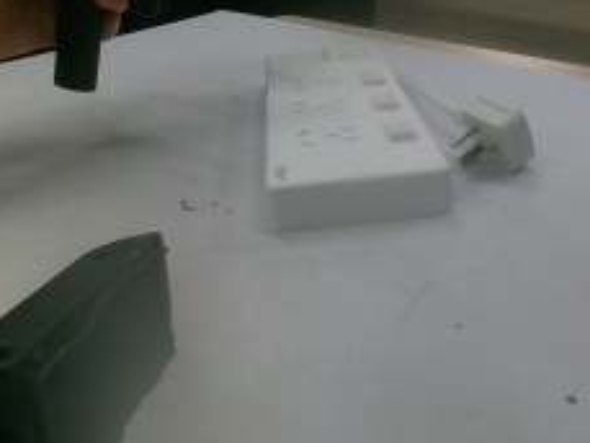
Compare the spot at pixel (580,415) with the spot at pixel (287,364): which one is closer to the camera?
The spot at pixel (580,415)
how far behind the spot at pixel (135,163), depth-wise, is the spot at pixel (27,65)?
Approximately 7.5 in
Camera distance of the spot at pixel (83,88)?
Approximately 14.0 in
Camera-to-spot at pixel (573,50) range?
Approximately 54.5 in
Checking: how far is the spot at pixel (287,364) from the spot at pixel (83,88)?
Approximately 9.5 in
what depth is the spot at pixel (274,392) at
Approximately 7.2 in
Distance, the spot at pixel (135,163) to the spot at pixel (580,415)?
Approximately 10.8 in
